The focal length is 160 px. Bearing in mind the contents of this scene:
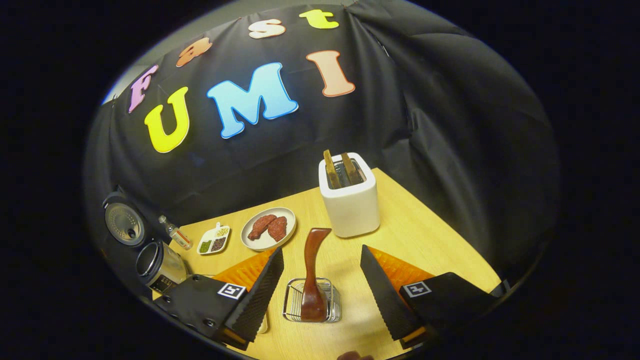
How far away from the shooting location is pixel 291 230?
1.473 feet

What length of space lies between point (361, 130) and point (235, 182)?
28.62 inches

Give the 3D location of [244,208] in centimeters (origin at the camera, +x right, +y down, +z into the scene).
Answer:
(-42.3, 15.9, 81.9)

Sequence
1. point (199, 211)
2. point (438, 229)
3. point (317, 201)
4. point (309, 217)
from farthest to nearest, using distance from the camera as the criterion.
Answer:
point (199, 211)
point (317, 201)
point (309, 217)
point (438, 229)

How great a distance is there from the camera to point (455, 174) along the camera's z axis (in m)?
0.563

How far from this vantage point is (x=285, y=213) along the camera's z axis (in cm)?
55.7

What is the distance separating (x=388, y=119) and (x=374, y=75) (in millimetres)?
295

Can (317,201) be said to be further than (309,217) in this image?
Yes

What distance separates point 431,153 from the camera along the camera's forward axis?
25.69 inches

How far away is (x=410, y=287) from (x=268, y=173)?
779 mm

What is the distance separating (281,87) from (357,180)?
615 mm

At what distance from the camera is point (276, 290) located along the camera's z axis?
285mm

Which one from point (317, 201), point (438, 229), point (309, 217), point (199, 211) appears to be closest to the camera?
point (438, 229)

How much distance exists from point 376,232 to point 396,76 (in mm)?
888

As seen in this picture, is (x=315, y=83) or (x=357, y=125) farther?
(x=357, y=125)

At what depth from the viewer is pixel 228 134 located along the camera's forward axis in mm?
630

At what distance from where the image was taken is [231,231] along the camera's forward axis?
559 mm

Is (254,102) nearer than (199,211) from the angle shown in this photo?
Yes

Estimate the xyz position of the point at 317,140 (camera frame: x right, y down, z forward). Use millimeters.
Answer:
(-14, -238, 758)

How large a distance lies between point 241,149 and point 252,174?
0.153m

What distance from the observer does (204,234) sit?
0.549 metres

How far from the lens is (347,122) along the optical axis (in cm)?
74.9

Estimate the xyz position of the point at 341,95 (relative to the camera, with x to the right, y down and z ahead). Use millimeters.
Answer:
(105, -496, 674)
